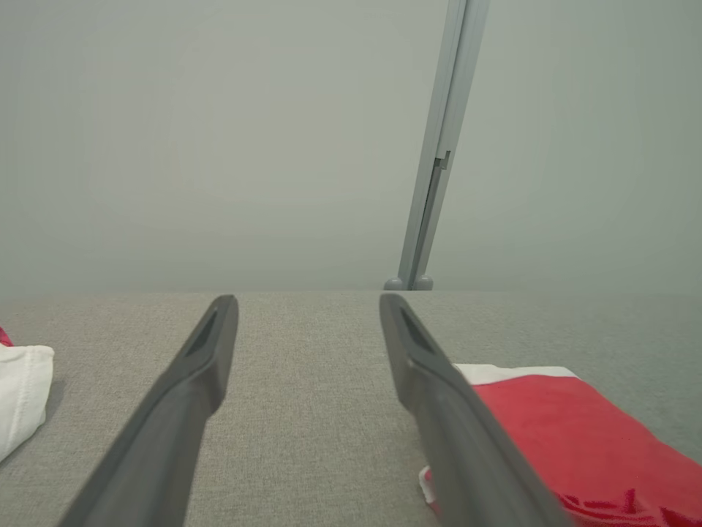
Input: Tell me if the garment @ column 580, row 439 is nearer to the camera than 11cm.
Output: no
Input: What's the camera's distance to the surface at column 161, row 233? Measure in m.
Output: about 0.643m
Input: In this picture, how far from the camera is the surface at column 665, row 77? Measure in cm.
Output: about 71.4cm
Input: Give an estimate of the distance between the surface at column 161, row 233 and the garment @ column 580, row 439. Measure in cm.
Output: about 66.8cm
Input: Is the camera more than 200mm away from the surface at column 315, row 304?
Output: yes
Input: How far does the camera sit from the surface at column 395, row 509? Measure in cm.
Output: about 20.0cm
